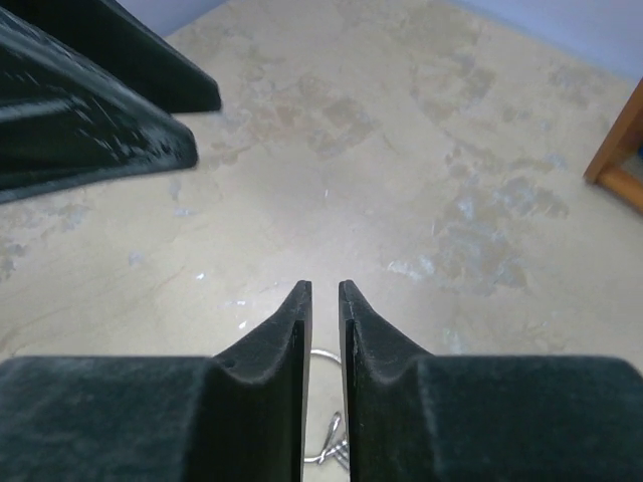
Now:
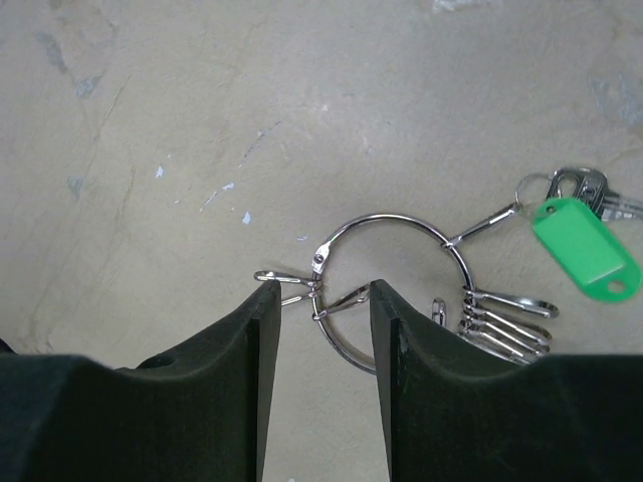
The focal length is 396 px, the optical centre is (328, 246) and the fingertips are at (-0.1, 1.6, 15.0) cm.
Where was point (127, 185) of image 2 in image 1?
[172, 273]
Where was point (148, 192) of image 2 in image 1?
[185, 283]
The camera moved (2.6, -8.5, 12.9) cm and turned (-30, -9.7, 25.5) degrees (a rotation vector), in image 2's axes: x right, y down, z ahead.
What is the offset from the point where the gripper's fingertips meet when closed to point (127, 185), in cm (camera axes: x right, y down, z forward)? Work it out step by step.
In image 1: (172, 273)
Lens distortion: small
Corrected for the turn = (172, 273) rotated by (30, 9.7, -25.5) degrees = (217, 118)
Parallax in x = 217 - 127 = 90 px
Pixels from centre = 217 - 328 = -111 px
Depth = (focal length * move right - pixels from centre * move ahead) / parallax = (396 * 2.6 - (-111) * 12.9) / 90 = (1029.6 - (-1431.9)) / 90 = 2461.5 / 90 = 27.4 cm
Right of the camera = (x - centre x) * depth / focal length = (127 - 328) * 27.4 / 396 = -13.9 cm
Down from the camera = (y - centre y) * depth / focal length = (185 - 246) * 27.4 / 396 = -4.2 cm
From the fingertips = (right, down, depth) - fingertips = (-13.9, -4.2, 27.4) - (-0.1, 1.6, 15.0) = (-13.8, -5.8, 12.4) cm
If I closed now, would that point be between the fingertips? no
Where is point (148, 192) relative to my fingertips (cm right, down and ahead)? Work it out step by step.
In image 1: (185, 283)
Lens distortion: small
Corrected for the turn = (185, 283) rotated by (30, 9.7, -25.5) degrees = (234, 121)
Parallax in x = 234 - 148 = 86 px
Pixels from centre = 234 - 328 = -94 px
Depth = (focal length * move right - pixels from centre * move ahead) / parallax = (396 * 2.6 - (-94) * 12.9) / 86 = (1029.6 - (-1212.6)) / 86 = 2242.2 / 86 = 26.1 cm
Right of the camera = (x - centre x) * depth / focal length = (148 - 328) * 26.1 / 396 = -11.9 cm
Down from the camera = (y - centre y) * depth / focal length = (192 - 246) * 26.1 / 396 = -3.6 cm
From the fingertips = (right, down, depth) - fingertips = (-11.9, -3.6, 26.1) - (-0.1, 1.6, 15.0) = (-11.8, -5.2, 11.1) cm
If I closed now, would that point be between the fingertips? no
